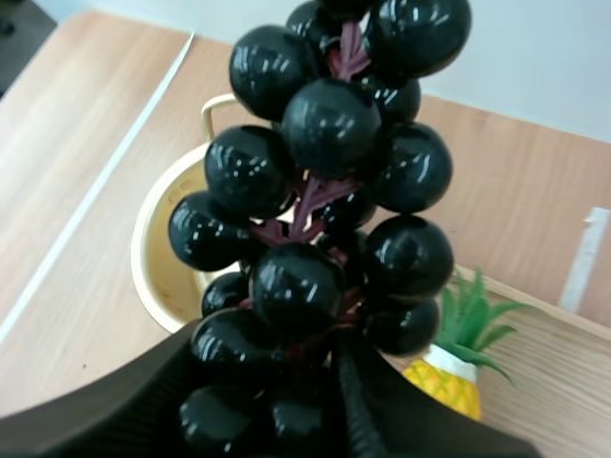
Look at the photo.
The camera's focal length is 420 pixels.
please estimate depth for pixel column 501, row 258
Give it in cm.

32.2 centimetres.

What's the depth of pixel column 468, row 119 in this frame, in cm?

36.8 centimetres.

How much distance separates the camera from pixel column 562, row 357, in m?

0.281 metres.

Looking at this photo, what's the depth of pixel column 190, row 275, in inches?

14.5 inches.

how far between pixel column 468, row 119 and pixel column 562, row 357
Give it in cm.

20.7 centimetres.

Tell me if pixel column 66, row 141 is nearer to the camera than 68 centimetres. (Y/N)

Y.

